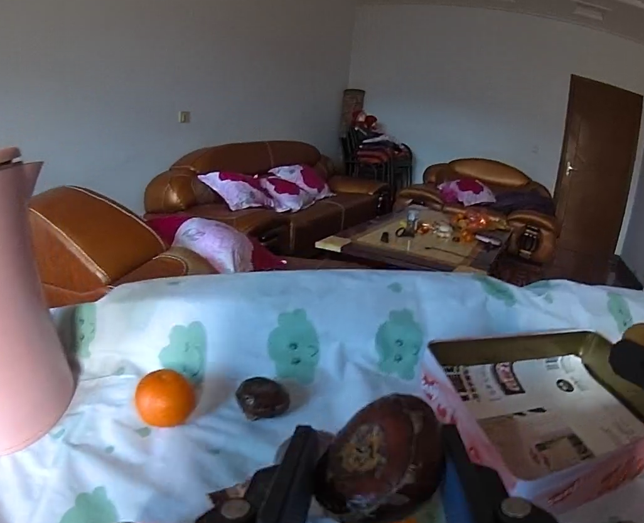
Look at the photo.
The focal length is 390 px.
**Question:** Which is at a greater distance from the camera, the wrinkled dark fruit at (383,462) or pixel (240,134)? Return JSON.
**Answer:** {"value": "pixel (240,134)"}

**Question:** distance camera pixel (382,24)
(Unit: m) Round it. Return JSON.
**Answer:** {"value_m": 4.1}

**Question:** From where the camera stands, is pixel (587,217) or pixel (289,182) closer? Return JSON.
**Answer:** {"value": "pixel (289,182)"}

